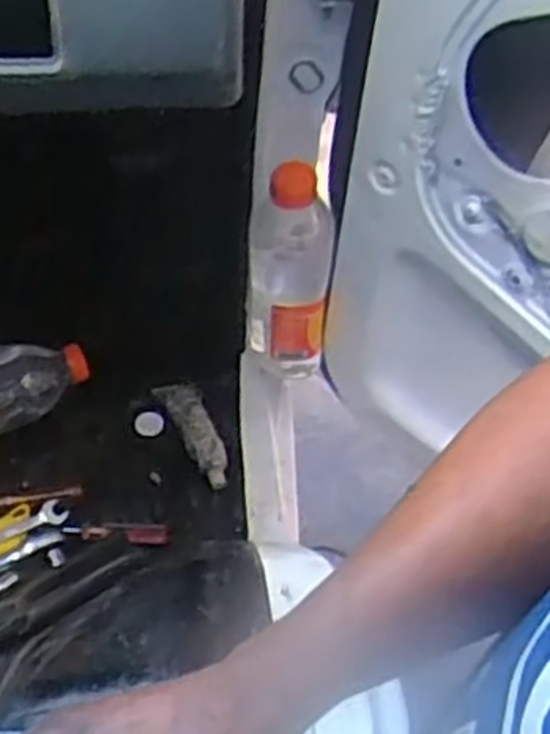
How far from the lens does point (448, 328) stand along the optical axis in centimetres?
84.9

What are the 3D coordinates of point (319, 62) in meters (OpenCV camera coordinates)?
(0.030, -0.233, 0.807)

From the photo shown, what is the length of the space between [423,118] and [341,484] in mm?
991

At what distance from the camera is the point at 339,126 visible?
34.26 inches

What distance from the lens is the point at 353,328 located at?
97.6 cm

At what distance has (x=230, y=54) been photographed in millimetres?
470

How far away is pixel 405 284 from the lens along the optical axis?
0.858 meters

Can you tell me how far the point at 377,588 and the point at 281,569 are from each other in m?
0.377

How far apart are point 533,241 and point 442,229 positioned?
0.078 metres

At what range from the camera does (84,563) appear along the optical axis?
2.746 feet

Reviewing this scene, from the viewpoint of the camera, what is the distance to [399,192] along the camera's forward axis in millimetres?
797

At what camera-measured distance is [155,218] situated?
927mm

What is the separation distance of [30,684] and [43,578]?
18.1 cm

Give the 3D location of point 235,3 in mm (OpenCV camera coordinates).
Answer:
(-19, -158, 454)

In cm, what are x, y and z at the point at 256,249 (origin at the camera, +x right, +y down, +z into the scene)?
(-2.1, -10.7, 94.5)

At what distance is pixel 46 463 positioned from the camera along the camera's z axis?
95.5 cm
